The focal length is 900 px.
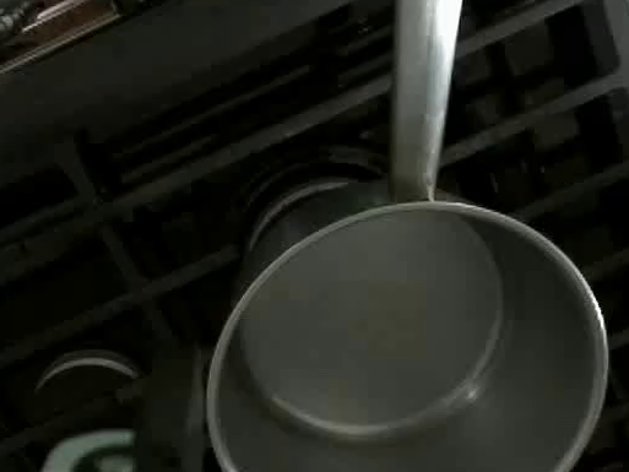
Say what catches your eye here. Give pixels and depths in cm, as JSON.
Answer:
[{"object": "stove", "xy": [245, 31], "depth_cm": 45.9}]

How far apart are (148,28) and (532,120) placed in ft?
0.69

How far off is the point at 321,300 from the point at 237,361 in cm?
5.9

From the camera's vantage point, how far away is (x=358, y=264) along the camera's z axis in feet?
1.61

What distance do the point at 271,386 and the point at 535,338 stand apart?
0.487 ft

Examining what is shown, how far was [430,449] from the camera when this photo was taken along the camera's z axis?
0.54 meters

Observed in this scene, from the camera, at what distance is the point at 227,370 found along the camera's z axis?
1.456 ft

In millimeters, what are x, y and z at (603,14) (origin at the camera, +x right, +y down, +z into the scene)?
(148, -114, 477)

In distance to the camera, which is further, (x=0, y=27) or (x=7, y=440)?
(x=0, y=27)

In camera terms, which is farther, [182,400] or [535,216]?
[535,216]

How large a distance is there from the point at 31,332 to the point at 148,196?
0.11 metres

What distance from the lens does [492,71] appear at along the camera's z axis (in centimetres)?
50.7

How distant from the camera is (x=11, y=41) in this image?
22.76 inches

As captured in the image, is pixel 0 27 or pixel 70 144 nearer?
pixel 70 144

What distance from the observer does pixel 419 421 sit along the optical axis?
0.54 metres

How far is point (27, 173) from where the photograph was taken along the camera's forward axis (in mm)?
465

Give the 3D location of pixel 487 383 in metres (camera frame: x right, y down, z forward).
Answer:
(0.100, 0.086, 0.524)

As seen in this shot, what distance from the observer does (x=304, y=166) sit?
47.2 cm
